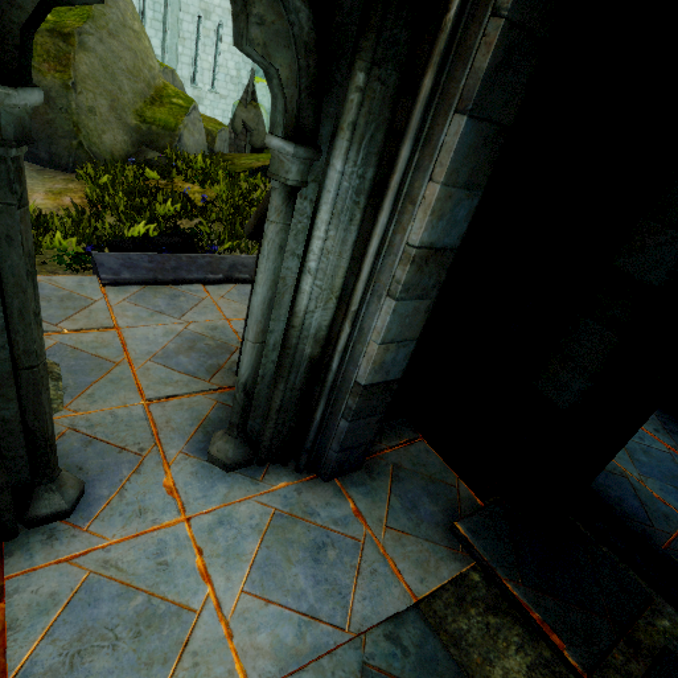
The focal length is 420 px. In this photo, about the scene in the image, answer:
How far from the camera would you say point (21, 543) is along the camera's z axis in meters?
2.28

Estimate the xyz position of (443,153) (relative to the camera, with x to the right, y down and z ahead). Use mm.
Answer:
(493, -876, 2032)

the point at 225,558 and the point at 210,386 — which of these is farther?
the point at 210,386

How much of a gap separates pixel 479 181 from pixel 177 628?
2787 millimetres

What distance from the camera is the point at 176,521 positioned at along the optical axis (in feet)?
8.64

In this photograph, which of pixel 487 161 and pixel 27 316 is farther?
pixel 487 161

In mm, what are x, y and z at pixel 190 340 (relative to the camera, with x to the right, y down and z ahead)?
(-1479, 18, 4198)

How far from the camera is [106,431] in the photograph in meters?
3.04

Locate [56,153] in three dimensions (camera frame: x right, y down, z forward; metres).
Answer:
(-5.56, -3.62, 8.33)

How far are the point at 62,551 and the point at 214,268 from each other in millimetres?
3817

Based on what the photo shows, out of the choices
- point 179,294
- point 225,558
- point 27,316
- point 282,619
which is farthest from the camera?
point 179,294

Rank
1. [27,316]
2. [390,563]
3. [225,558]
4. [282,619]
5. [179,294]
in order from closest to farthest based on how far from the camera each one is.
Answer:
1. [27,316]
2. [282,619]
3. [225,558]
4. [390,563]
5. [179,294]

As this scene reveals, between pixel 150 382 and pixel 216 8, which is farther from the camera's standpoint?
pixel 216 8

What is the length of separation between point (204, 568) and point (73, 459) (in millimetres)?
1179

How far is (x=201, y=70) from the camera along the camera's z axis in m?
21.5

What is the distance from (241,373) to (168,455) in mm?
911

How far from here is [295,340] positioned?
8.48 feet

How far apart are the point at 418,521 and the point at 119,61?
11801 mm

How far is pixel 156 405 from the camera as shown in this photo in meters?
3.40

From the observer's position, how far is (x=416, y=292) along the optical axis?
2.47 meters

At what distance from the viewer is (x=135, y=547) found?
7.97 ft

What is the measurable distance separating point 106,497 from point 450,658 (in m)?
2.27

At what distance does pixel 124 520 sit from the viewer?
2.54m
